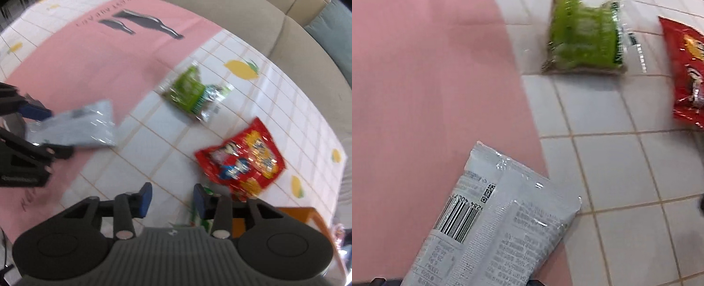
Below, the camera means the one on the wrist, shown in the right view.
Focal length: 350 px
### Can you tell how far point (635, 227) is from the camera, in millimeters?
190 mm

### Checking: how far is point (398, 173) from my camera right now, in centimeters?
17.1 cm

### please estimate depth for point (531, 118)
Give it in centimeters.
20.8 cm

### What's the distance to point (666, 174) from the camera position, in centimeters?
21.4 cm

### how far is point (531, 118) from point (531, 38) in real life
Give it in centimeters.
7.0 cm

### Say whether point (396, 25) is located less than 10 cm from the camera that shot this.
No

